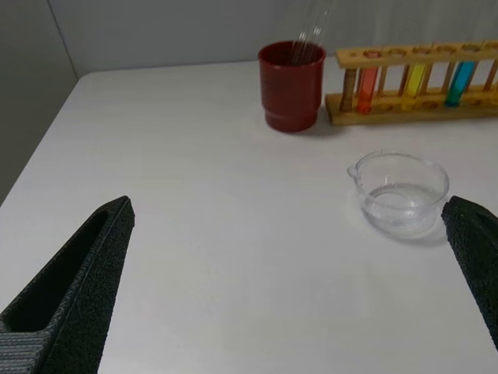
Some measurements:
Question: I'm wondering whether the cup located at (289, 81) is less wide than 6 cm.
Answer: no

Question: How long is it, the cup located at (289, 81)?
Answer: 11.5 cm

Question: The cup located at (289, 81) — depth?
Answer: 46.2 cm

